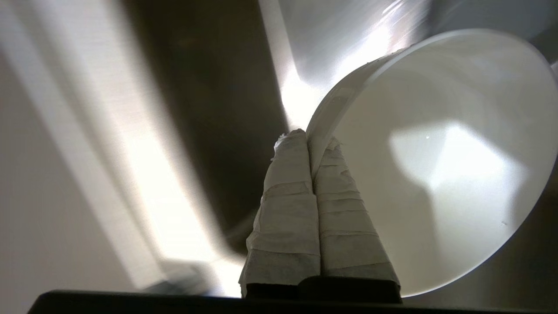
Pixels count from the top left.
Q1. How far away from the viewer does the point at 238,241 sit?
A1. about 15.5 in

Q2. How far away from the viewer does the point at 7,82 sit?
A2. about 13.5 in

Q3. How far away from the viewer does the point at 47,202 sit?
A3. about 14.7 in

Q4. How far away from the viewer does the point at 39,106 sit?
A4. about 14.3 in

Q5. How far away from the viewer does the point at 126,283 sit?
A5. about 17.8 in

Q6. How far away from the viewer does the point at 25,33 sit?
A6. about 13.5 in

